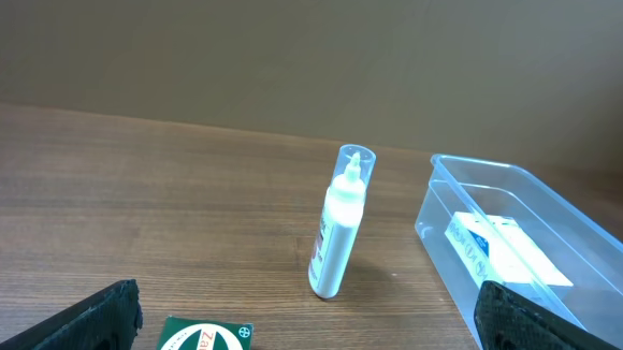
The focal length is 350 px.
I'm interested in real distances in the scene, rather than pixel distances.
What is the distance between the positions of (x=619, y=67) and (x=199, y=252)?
79.0cm

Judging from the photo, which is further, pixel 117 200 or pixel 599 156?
pixel 599 156

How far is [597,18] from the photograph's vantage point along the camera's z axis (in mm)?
582

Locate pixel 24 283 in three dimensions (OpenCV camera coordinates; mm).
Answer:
(-224, 85, 269)

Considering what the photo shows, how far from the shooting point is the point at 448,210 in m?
0.352

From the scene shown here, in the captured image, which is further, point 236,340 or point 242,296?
point 242,296

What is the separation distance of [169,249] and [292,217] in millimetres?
141

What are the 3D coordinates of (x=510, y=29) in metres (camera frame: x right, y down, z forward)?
(0.329, -0.241, 0.572)

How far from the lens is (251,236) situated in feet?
1.212

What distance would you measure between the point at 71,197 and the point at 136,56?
0.246 metres

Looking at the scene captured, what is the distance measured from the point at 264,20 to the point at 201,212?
0.301 meters

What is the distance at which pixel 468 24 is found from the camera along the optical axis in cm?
55.8

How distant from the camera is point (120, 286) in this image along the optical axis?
87mm

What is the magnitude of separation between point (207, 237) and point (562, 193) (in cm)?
62.9

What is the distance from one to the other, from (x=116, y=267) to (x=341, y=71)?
42.7cm

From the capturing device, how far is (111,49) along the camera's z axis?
500mm

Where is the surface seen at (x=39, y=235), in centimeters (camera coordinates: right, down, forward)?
(-24.7, 5.5, 31.2)

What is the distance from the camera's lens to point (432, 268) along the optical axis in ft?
1.247

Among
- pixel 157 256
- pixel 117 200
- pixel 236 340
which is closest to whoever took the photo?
pixel 236 340

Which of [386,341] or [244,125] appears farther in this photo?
[244,125]

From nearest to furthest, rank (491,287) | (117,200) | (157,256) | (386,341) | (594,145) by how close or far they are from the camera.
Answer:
1. (491,287)
2. (386,341)
3. (157,256)
4. (117,200)
5. (594,145)

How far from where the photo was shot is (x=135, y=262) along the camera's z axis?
0.308 meters

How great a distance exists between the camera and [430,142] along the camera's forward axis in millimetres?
669
